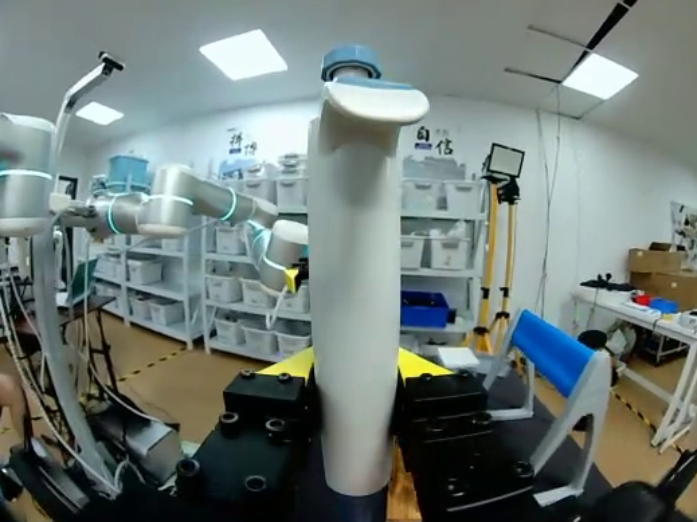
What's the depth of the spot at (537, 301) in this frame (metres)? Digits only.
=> 2.30
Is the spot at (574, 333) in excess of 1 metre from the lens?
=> yes
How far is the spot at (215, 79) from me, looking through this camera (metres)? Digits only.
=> 2.11
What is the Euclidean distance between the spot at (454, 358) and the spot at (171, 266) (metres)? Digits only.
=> 3.35
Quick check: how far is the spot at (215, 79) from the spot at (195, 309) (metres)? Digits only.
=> 2.35
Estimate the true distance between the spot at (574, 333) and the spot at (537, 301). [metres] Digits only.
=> 0.67
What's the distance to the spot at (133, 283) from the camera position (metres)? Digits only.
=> 2.54
